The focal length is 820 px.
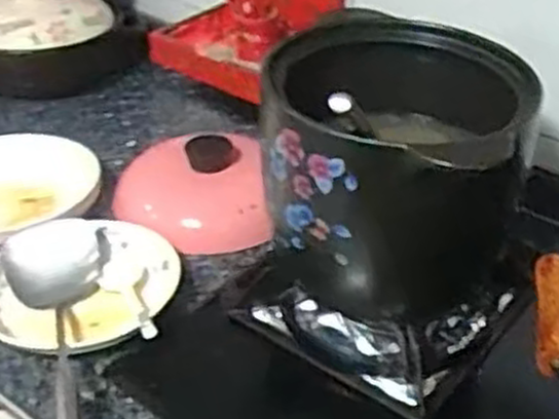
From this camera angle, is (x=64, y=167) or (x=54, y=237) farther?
(x=64, y=167)

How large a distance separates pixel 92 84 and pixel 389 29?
0.661 meters

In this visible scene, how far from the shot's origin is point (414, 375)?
78.5 cm

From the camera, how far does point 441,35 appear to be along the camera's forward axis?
801 mm

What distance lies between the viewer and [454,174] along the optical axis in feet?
2.107

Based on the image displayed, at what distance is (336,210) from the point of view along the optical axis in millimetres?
704

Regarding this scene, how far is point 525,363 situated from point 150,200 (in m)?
0.512

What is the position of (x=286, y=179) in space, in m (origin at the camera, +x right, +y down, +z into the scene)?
(0.007, -0.027, 0.727)

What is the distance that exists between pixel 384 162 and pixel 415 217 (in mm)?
65

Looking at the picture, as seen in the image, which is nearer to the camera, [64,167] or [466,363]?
[466,363]

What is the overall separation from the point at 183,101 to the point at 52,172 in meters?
0.294

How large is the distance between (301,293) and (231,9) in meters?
0.519

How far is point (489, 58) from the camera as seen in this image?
0.803 meters

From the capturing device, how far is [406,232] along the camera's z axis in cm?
69.5

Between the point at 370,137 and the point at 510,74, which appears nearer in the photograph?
the point at 370,137

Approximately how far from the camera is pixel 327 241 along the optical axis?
0.732 meters

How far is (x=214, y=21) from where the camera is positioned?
1.223 meters

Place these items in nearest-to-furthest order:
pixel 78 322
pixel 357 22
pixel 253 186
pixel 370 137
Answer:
1. pixel 370 137
2. pixel 357 22
3. pixel 78 322
4. pixel 253 186

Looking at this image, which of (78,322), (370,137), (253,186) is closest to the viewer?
(370,137)

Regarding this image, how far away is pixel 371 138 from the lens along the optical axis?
2.143 feet

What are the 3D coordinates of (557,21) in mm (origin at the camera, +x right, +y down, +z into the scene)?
(352, -240, 989)

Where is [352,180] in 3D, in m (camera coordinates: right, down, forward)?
(0.061, -0.024, 0.672)

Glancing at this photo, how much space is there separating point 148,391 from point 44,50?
0.641m
